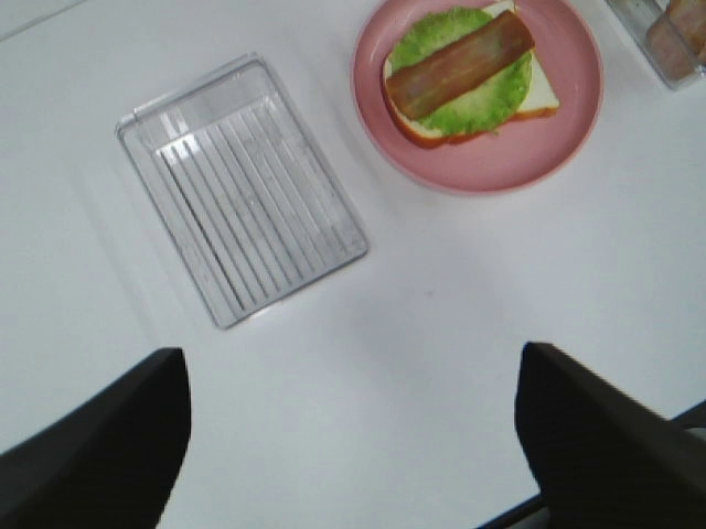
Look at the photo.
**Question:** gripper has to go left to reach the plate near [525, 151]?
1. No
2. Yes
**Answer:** 1

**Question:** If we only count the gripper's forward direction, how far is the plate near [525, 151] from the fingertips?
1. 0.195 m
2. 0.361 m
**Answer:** 2

